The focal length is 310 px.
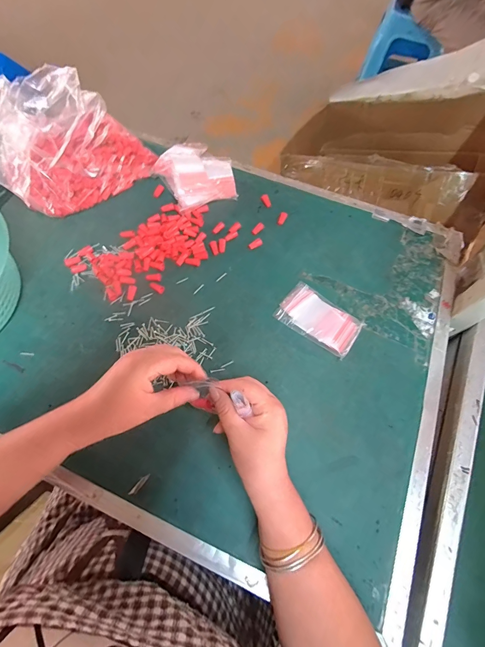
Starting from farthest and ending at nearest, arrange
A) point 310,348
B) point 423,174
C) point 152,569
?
point 423,174, point 310,348, point 152,569

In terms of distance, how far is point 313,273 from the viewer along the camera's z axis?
1.645 ft

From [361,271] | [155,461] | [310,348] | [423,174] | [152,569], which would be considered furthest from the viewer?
[423,174]

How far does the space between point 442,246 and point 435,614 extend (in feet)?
1.64

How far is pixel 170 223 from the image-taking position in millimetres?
531

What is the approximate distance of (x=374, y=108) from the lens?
1122 mm

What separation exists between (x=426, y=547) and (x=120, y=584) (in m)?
0.32

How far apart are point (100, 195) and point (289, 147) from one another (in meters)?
0.80

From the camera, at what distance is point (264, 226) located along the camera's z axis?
0.54 m

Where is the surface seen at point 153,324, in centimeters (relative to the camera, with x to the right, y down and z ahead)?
(-13.1, 0.2, 45.4)

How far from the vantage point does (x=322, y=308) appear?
0.45 meters

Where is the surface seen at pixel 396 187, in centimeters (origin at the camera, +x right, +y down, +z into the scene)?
(45.3, -39.9, 90.8)

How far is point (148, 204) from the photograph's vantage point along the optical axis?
22.11 inches

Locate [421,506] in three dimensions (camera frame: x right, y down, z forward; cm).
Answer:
(20.9, 21.3, 36.0)

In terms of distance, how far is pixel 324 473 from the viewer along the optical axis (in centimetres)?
37.3

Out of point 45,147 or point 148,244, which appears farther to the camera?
point 45,147

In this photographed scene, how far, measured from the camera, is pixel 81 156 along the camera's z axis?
1.781ft

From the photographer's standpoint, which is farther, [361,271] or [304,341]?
[361,271]

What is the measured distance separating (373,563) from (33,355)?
502 mm

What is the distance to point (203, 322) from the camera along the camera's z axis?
1.495ft

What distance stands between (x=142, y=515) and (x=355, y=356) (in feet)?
1.10

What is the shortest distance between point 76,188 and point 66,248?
11.5 centimetres

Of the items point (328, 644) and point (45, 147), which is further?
point (45, 147)
